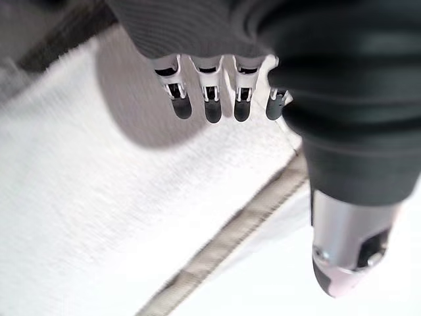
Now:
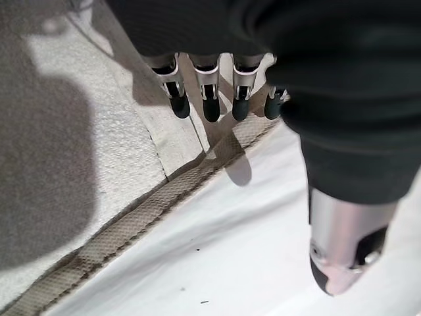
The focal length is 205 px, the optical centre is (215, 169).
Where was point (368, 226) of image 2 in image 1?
on the gripper
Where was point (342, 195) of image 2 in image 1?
on the gripper
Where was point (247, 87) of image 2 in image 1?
on the gripper
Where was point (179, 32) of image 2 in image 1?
on the gripper
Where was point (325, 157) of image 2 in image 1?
on the gripper
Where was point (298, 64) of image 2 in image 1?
on the gripper
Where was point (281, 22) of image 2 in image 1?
on the gripper
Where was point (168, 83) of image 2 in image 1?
on the gripper
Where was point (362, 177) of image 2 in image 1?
on the gripper
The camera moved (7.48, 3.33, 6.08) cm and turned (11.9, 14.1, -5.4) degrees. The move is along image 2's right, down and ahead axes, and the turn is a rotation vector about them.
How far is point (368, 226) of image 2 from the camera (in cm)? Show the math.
Match in image 1: it moves with the camera, so can't triangulate
Depth ≈ 7.2 cm
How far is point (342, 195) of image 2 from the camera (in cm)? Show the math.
Match in image 1: it moves with the camera, so can't triangulate
Depth ≈ 6.9 cm
